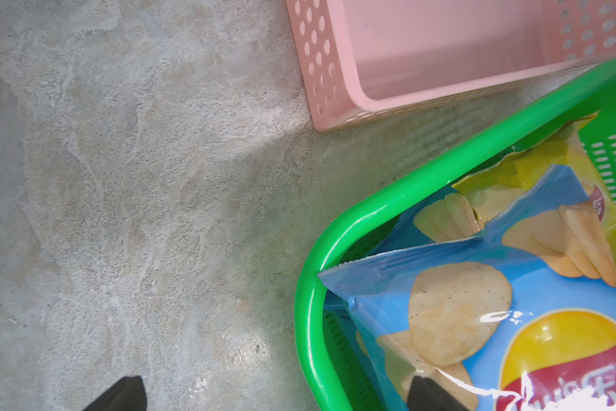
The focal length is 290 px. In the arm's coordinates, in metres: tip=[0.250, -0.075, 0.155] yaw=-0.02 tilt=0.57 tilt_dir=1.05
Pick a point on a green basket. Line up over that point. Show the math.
Green basket: pixel (344, 396)
Going straight down, the gripper lands at: (227, 292)
Error right in the image: about 0.057 m
Error up in the image: about -0.043 m
Image right, in the arm's axes = (cos(yaw), sin(yaw)) = (cos(-0.02), sin(-0.02)) = (1.000, -0.020)
Image up, in the arm's axes = (-sin(yaw), cos(yaw)) = (0.020, 1.000)
Move = error right * image right + error up * image up = 0.057 * (1.000, -0.020) + (-0.043) * (0.020, 1.000) = (0.056, -0.044) m
Goal = tip + move = (0.250, -0.075) + (0.056, -0.044) = (0.306, -0.119) m
Length of the move = sqrt(0.056^2 + (-0.044)^2) = 0.071 m
Already lined up (within 0.02 m)? 0.071 >= 0.02, so no
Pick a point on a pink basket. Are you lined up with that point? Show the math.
Pink basket: pixel (415, 31)
Going straight down, the gripper lands at: (227, 292)
Error right in the image: about 0.178 m
Error up in the image: about 0.225 m
Image right, in the arm's axes = (cos(yaw), sin(yaw)) = (cos(-0.02), sin(-0.02)) = (1.000, -0.020)
Image up, in the arm's axes = (-sin(yaw), cos(yaw)) = (0.020, 1.000)
Move = error right * image right + error up * image up = 0.178 * (1.000, -0.020) + 0.225 * (0.020, 1.000) = (0.182, 0.221) m
Goal = tip + move = (0.250, -0.075) + (0.182, 0.221) = (0.432, 0.146) m
Length of the move = sqrt(0.182^2 + 0.221^2) = 0.286 m
Lined up (within 0.02 m)? 0.286 >= 0.02, so no
